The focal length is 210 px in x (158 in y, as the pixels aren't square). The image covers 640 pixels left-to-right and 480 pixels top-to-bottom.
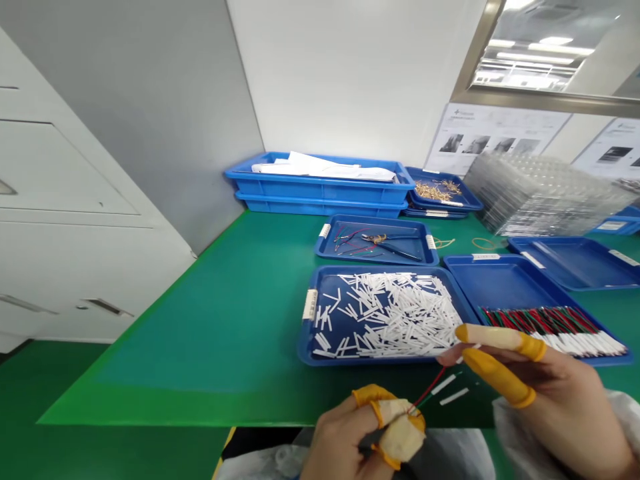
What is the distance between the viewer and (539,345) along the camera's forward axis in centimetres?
11.5

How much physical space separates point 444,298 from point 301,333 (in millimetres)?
206

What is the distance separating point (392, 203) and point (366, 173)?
157 mm

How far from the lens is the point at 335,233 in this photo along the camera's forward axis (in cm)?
44.6

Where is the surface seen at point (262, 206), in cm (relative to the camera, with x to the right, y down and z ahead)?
(-12.2, -10.0, 49.5)

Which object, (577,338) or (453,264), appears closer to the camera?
(577,338)

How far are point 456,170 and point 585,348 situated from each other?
0.57 meters

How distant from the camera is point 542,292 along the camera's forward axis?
28.5 centimetres

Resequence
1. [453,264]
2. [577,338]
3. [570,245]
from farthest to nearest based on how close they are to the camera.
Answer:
[570,245] > [453,264] > [577,338]

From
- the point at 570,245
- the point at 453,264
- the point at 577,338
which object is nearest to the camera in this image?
the point at 577,338

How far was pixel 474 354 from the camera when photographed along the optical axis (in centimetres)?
13.0

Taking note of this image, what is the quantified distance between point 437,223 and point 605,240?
1.360ft

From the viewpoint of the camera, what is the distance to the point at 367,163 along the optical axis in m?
0.58

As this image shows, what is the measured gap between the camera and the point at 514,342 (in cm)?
12.2

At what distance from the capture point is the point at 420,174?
0.53 m

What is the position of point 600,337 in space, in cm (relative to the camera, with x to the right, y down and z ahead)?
(34.2, 16.1, 19.9)

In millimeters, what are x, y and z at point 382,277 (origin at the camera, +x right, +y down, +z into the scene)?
(101, 80, 327)

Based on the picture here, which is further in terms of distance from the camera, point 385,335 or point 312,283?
point 312,283

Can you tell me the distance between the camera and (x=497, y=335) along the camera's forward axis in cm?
12.7

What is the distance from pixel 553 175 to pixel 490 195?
129 millimetres

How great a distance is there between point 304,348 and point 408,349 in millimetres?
119

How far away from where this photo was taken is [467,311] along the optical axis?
254 mm
